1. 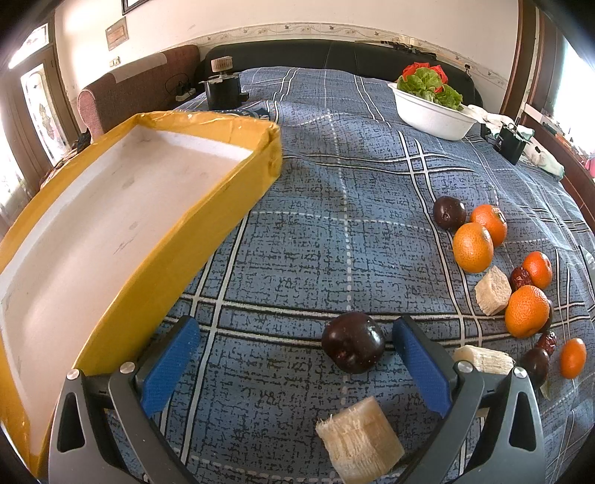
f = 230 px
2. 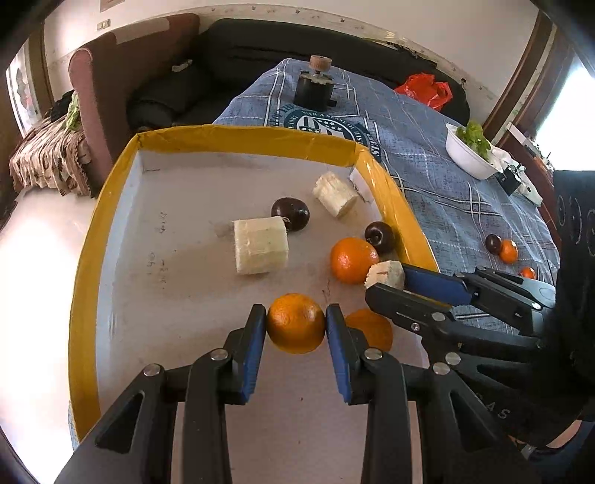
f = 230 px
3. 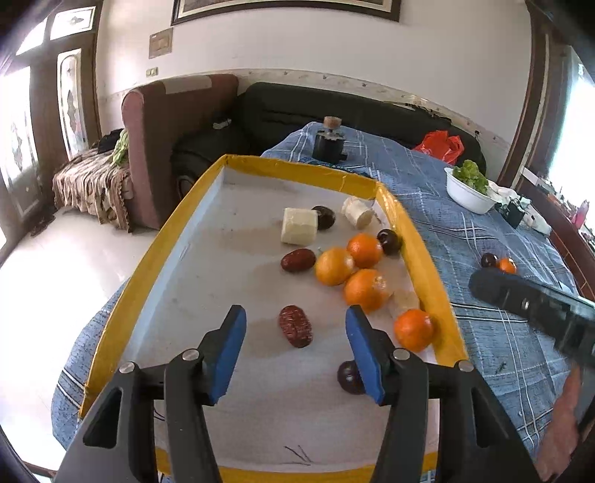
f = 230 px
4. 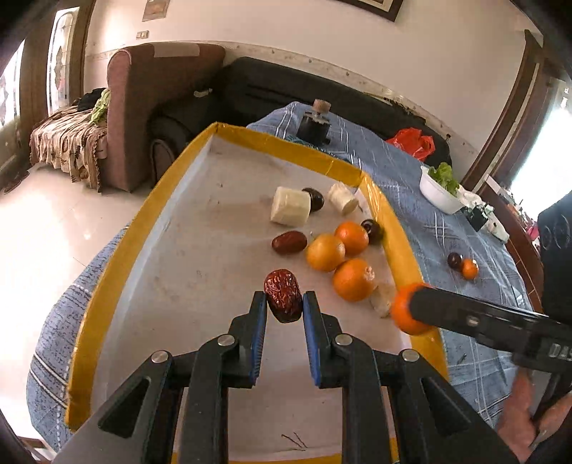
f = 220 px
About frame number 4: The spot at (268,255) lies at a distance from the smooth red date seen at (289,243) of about 2.1cm.
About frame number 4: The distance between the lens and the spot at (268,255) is 18.4cm.
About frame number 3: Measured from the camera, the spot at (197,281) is 17.8cm away.
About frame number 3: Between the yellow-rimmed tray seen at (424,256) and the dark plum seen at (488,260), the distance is 16.9cm.
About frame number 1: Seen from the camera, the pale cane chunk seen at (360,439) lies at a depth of 6.0cm.
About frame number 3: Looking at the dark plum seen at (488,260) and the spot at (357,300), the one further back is the dark plum seen at (488,260).
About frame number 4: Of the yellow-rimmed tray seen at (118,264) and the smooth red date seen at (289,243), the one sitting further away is the smooth red date.
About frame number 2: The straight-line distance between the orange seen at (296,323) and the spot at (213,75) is 158.6cm.
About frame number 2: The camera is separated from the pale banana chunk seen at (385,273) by 13.7cm.
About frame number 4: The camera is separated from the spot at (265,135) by 26.0cm.
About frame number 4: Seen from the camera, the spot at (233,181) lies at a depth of 23.5cm.
